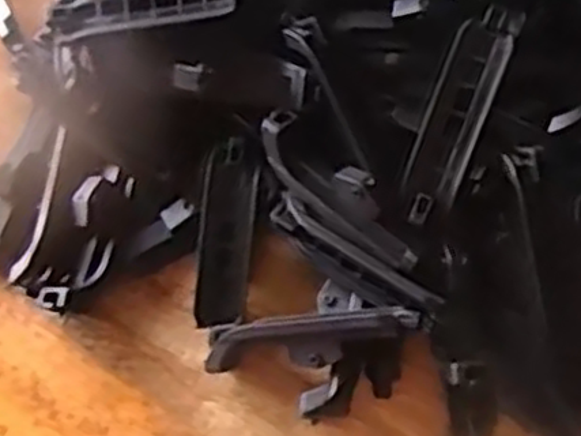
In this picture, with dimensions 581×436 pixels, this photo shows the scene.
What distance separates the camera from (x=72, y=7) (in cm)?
32.1

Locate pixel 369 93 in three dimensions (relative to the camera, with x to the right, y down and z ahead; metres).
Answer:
(0.027, -0.043, 0.308)

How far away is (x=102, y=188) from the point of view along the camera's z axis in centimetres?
33.4

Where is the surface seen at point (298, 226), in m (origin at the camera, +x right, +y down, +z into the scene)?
(0.003, 0.003, 0.309)

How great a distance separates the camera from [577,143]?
29.3 centimetres

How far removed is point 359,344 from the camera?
29.1 cm

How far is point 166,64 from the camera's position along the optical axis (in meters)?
0.317

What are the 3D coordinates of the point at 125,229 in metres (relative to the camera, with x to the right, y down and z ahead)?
(-0.059, 0.004, 0.331)

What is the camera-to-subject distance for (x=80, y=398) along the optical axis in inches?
12.70

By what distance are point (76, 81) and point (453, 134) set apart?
135mm

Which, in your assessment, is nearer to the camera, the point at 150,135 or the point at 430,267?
the point at 430,267

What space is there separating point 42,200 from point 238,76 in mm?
83

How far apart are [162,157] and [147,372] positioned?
0.076 meters

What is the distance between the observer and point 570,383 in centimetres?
29.3

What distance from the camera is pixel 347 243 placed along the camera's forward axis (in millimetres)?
301

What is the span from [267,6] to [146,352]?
5.07 inches

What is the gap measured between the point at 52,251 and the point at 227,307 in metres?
0.065

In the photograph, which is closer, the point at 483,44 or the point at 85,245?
the point at 483,44

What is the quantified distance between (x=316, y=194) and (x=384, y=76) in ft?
0.153

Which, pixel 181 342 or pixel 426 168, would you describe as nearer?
pixel 426 168

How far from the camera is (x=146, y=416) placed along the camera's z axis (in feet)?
1.043
